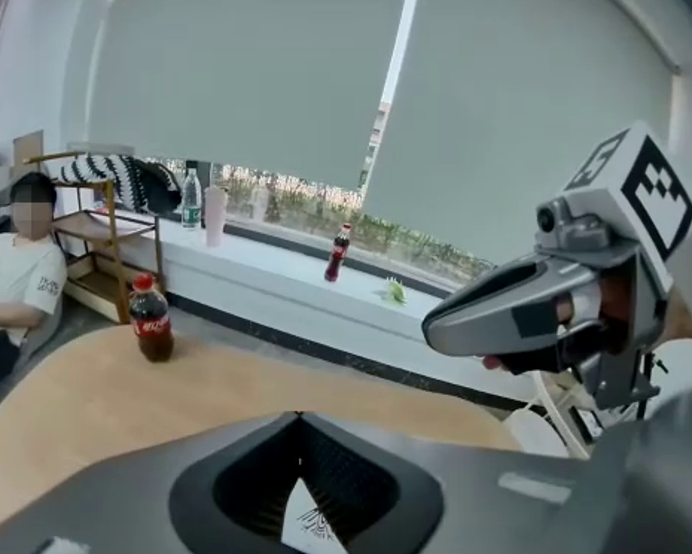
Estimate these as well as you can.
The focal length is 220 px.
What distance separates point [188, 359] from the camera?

It's about 31.9 centimetres away.

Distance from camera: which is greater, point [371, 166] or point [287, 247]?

Probably point [287, 247].

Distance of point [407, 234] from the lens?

That's 121.1 centimetres.

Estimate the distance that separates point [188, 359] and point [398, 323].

My estimate is 79.2 centimetres.

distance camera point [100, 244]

Roughly 54.4 centimetres from the viewpoint.

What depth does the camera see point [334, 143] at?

Approximately 86.9 centimetres.

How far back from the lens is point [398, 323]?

About 93.3 centimetres from the camera.

